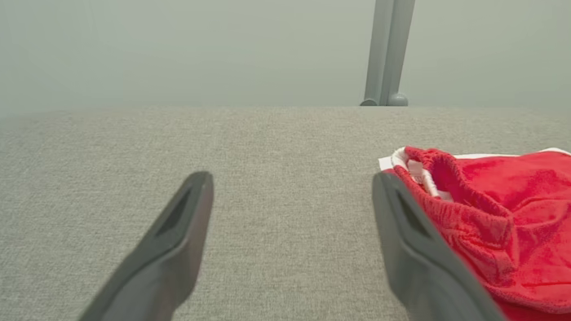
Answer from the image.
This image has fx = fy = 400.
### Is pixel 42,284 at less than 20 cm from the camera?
No

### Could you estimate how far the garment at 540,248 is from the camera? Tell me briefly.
Roughly 21.6 cm from the viewpoint.

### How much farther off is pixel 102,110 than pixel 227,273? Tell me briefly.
About 21.5 cm.

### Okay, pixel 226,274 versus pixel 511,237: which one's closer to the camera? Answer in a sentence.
Pixel 511,237 is the nearer one.

